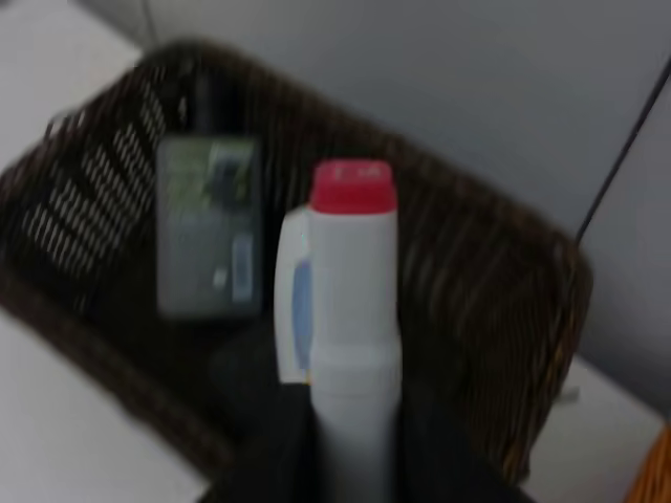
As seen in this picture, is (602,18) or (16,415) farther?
(16,415)

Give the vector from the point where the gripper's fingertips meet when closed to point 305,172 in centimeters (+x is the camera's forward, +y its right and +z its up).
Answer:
(41.9, -2.7, 10.2)

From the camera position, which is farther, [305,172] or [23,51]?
[23,51]

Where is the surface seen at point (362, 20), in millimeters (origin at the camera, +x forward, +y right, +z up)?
(498, 23, 184)

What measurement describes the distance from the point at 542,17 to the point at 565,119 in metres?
0.072

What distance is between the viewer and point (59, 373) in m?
0.517

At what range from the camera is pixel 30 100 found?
683 millimetres

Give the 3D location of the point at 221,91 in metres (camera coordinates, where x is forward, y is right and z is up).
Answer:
(0.542, -0.094, 0.140)

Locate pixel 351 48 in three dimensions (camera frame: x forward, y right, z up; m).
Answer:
(0.524, 0.016, 0.171)

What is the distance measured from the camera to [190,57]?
54.6 centimetres

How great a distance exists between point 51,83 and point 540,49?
0.528 metres

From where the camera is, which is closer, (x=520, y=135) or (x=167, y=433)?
(x=167, y=433)

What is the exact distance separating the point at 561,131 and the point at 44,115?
0.520 m

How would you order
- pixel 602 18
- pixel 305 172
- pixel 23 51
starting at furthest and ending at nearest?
pixel 23 51 → pixel 305 172 → pixel 602 18

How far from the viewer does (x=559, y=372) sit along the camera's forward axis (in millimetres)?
392

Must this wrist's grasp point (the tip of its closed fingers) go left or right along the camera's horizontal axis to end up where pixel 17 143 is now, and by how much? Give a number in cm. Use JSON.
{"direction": "left", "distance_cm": 32.6}

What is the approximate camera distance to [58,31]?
2.424 feet

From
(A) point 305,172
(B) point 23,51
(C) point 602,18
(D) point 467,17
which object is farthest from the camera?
(B) point 23,51

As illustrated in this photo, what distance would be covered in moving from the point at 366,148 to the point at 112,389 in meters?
0.244

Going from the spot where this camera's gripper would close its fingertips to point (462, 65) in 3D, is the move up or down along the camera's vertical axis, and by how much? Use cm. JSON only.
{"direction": "up", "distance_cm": 16.9}

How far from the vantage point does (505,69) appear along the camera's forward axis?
437mm

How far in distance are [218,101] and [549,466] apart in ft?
1.298

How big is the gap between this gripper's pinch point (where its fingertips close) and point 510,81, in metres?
0.374

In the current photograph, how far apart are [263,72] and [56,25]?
37.5cm

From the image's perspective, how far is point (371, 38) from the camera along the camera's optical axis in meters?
0.503

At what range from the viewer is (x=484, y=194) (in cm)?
43.8

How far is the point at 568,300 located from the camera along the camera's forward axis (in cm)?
40.7
